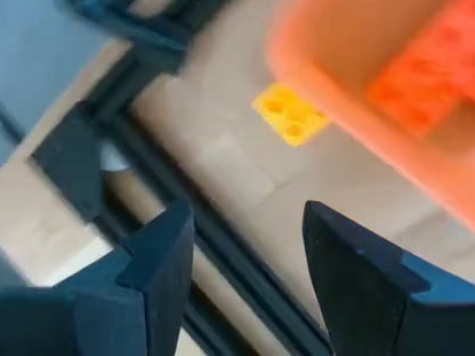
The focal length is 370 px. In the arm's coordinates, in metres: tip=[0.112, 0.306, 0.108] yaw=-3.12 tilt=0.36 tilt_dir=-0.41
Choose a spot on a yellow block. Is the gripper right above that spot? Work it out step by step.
Yellow block: pixel (290, 114)
Spot straight below the gripper: (295, 149)
Gap right in the picture ≈ -0.002 m
Gap up in the picture ≈ 0.022 m
Picture right, in the arm's axes = (cos(yaw), sin(yaw)) = (cos(-3.12), sin(-3.12)) = (-1.000, -0.022)
Picture up, in the arm's axes = (-sin(yaw), cos(yaw)) = (0.022, -1.000)
Move = gap right × picture right + gap up × picture up = -0.002 × (-1.000, -0.022) + 0.022 × (0.022, -1.000) = (0.002, -0.022) m
Goal = tip + move = (0.112, 0.306) + (0.002, -0.022) = (0.114, 0.284) m
Length of the move = √(0.002² + (-0.022)²) = 0.022 m
Lined up (within 0.02 m)? 0.022 ≥ 0.02, so no
